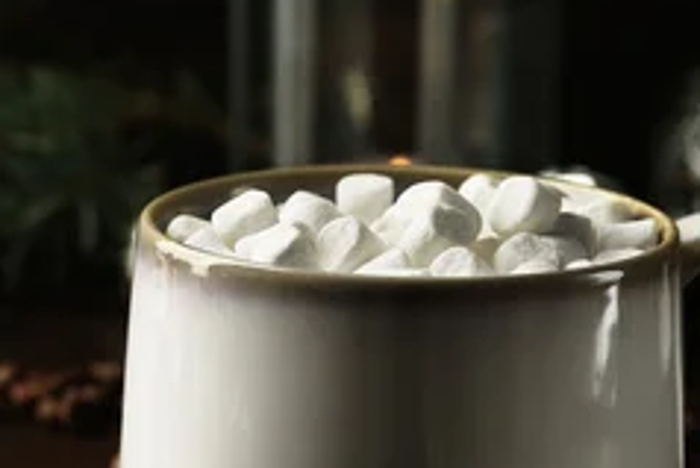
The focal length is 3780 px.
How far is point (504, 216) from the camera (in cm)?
61.0
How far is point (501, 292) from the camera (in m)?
0.59
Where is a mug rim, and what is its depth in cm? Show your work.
Pixel: (377, 281)
Edges: (136, 222), (677, 239)
Size in the image = √((677 - 136)² + (239 - 222)²) = 541 px
Actual size ≈ 9.1 cm
Depth = focal length · actual size / size in the image = 3780 · 9.1 / 541 = 63.6 cm
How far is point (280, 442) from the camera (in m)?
0.60
